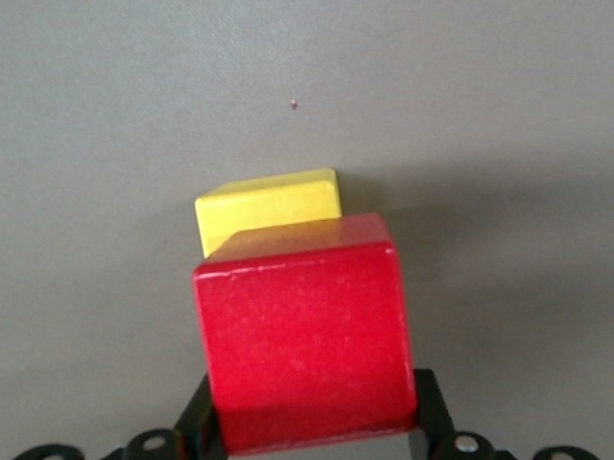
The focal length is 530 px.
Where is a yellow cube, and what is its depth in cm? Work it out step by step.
Position in the image: (273, 206)
Edge pixels: (198, 226), (338, 184)
Span in the image = √((338 − 198)² + (226 − 184)²) = 146 px
Real span ≈ 5.6 cm
Distance from the camera = focal length × real span ÷ span in the image = 530 × 5.6 ÷ 146 = 20.3 cm
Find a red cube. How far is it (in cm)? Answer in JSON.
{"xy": [306, 333], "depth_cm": 13.5}
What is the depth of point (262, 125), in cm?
22.9
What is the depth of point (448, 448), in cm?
11.3
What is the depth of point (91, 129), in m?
0.227
